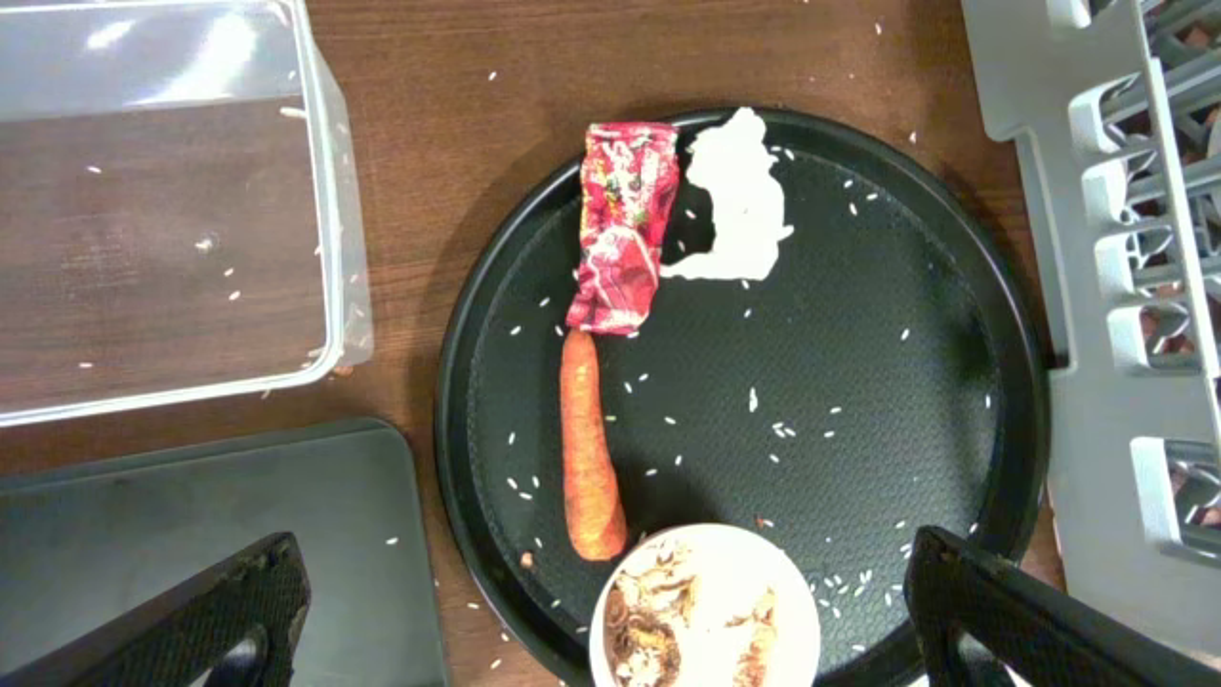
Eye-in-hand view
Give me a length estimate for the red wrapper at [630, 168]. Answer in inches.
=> Maybe 4.6 inches.
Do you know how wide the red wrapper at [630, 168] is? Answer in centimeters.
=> That'd be about 4.7 centimeters.
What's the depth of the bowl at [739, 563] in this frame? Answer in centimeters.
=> It's 34.5 centimeters away.
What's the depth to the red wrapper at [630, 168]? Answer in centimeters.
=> Its depth is about 35.0 centimeters.
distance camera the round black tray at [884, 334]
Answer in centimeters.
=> Around 38.4 centimeters.
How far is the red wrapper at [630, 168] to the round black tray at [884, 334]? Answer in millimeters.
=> That's roughly 187 millimeters.
